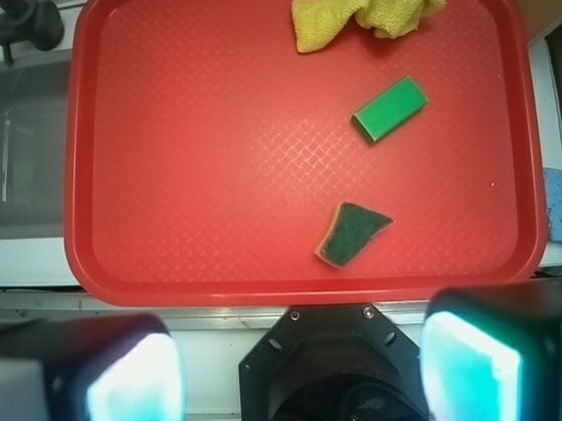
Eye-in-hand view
The green block — how long is it? A rough figure will do. Reply in plain English.
Answer: About 65 millimeters.
teleop here, will the green block fit between the pads at 66 millimeters open?
Answer: yes
At what distance from the camera does the red tray appear? A rough figure will do. Reply in plain English.
Answer: The red tray sits about 293 millimeters away.
